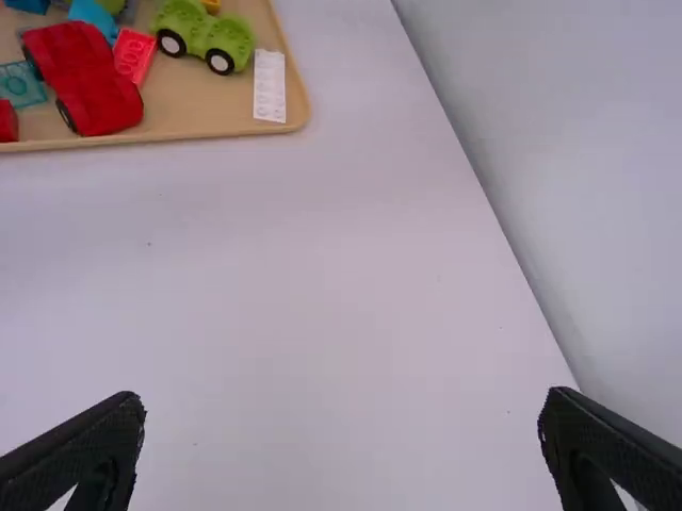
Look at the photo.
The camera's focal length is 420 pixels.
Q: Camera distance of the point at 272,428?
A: That's 30.2cm.
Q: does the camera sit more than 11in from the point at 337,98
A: Yes.
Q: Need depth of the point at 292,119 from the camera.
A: Its depth is about 42.3cm.
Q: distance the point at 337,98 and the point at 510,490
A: It comes to 41.3cm.
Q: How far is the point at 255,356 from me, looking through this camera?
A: 32.0cm or so.
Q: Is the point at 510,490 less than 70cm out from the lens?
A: Yes.
